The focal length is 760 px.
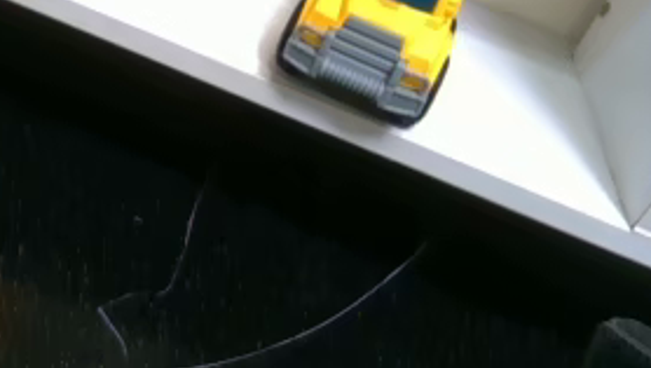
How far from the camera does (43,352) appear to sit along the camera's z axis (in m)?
0.27

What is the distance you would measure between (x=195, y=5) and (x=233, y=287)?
0.417 ft

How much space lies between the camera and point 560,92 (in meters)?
0.41

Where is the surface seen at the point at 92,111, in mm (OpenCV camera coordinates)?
(-129, -40, 405)

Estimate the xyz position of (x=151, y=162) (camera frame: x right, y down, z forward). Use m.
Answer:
(-0.092, -0.011, 0.391)

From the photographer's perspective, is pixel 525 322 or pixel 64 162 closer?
pixel 64 162

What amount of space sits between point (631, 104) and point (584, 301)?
124 mm

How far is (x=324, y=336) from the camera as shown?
13.51 inches

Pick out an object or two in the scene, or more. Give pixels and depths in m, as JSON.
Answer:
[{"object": "truck", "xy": [382, 10], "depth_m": 0.285}]

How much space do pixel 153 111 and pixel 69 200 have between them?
0.10 m

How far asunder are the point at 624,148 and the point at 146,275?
0.22m

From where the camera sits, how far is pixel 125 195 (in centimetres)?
36.2

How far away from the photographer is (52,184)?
347mm

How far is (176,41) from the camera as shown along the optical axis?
0.30 meters

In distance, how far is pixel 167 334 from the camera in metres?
0.31

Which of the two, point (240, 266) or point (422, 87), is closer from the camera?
point (422, 87)

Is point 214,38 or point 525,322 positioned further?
point 525,322

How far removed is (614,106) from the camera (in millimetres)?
388
